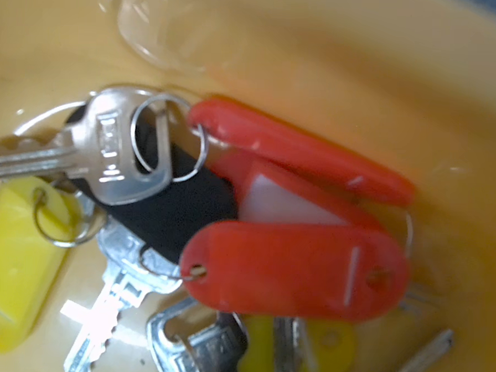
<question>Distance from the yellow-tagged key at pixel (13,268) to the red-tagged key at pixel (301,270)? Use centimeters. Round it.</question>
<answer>about 7 centimeters</answer>
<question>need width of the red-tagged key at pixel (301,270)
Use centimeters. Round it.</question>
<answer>about 2 centimeters</answer>
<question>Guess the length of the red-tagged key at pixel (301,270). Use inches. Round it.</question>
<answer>about 2 inches</answer>
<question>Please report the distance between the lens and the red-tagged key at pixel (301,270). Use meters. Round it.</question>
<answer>about 0.08 meters</answer>
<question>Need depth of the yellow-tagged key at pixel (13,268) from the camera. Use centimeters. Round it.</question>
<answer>about 10 centimeters</answer>
